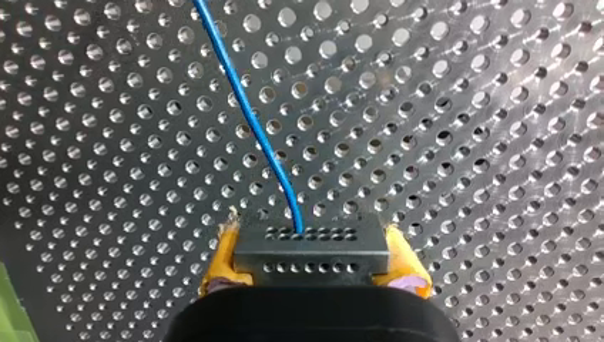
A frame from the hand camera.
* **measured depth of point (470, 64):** 0.23 metres
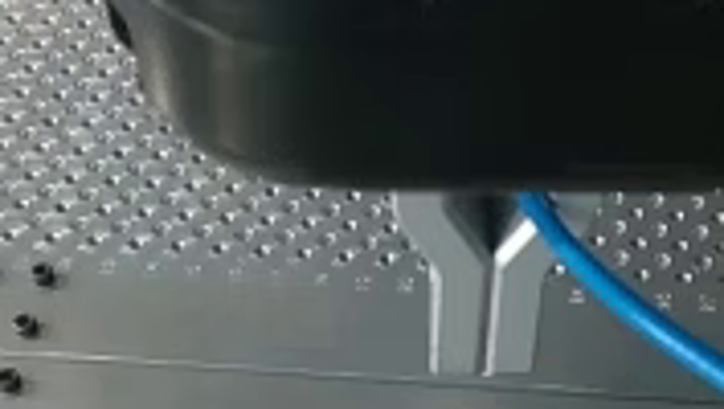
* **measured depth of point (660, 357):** 0.55 metres
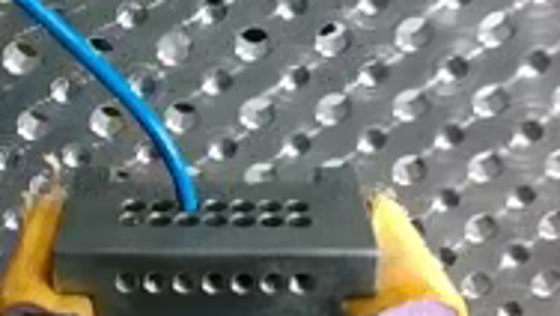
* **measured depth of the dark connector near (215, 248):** 0.11 metres
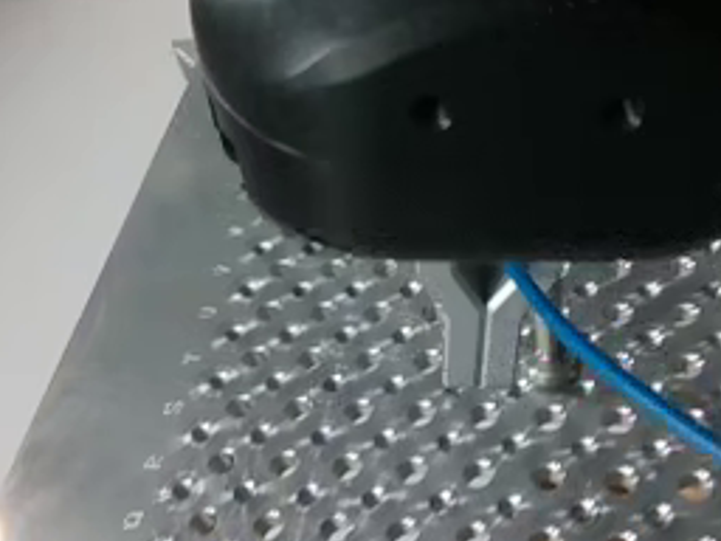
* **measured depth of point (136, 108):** 0.49 metres
